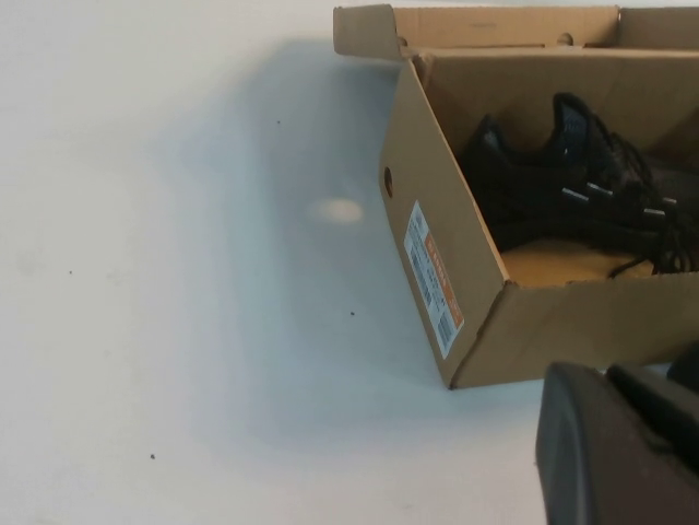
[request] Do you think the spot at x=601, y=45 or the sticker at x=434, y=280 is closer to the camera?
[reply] the sticker at x=434, y=280
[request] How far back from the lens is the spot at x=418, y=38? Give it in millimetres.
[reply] 686 mm
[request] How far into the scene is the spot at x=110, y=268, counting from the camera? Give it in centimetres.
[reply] 48.2 cm
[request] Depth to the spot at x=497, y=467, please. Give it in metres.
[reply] 0.428 m
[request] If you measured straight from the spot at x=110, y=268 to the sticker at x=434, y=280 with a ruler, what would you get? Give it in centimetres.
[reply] 23.2 cm
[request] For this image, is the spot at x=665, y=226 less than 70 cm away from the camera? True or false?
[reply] true
